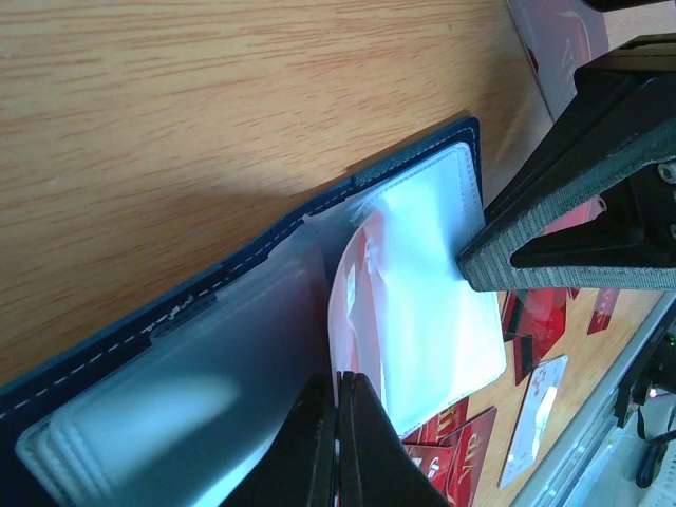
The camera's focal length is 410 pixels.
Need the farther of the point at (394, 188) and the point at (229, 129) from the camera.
the point at (394, 188)
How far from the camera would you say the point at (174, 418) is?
8.9 centimeters
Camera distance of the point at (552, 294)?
22.7 centimeters
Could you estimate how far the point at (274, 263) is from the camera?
10.0 centimeters
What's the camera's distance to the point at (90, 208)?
7.4 centimeters
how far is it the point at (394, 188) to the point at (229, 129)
5.1 centimeters
